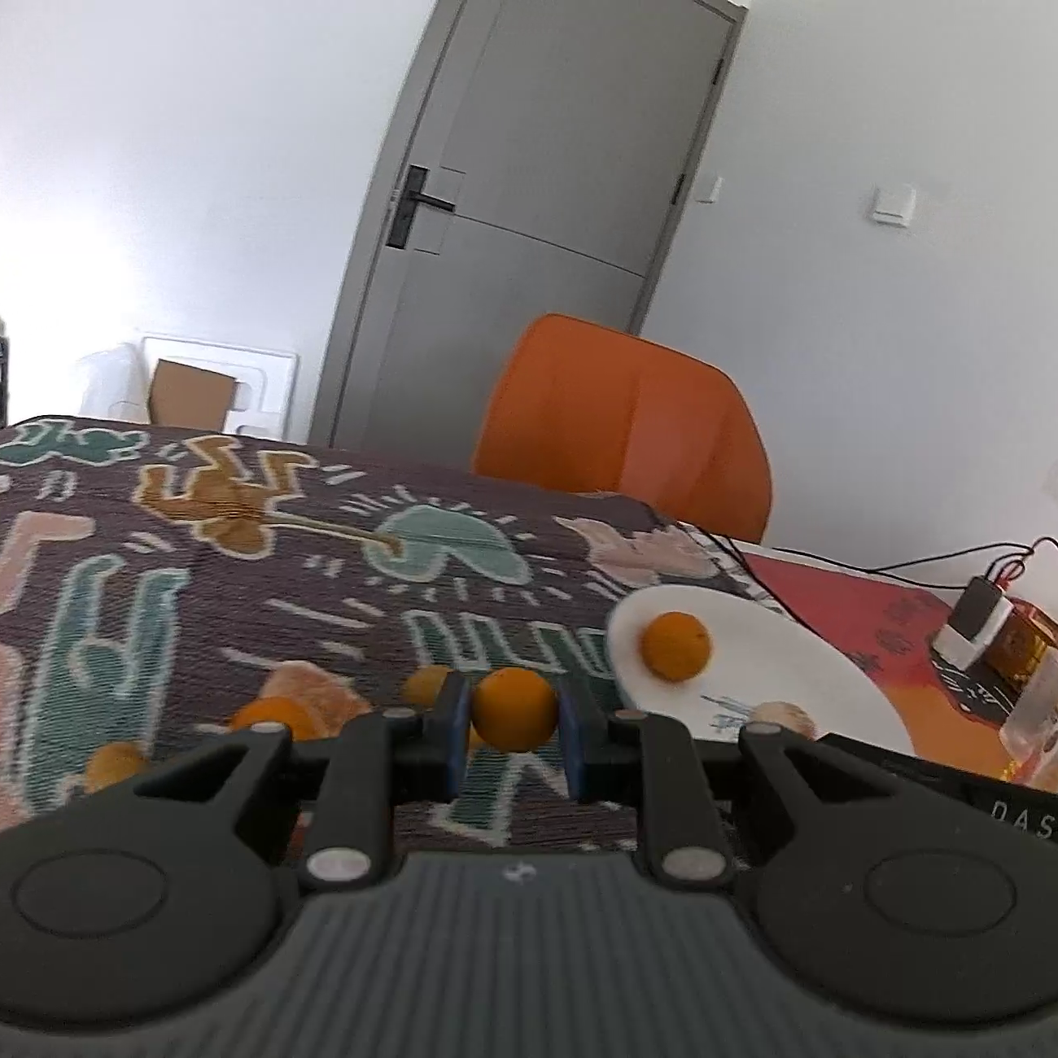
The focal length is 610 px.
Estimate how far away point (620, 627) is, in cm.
33.6
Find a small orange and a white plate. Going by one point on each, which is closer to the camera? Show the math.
Small orange: pixel (676, 640), depth ≈ 34.0 cm
White plate: pixel (762, 659), depth ≈ 38.4 cm
Comparison: 34.0 < 38.4
Closer: small orange
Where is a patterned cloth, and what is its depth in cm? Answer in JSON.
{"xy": [79, 585], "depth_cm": 25.6}
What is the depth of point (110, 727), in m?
0.20
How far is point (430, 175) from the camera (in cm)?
140.3
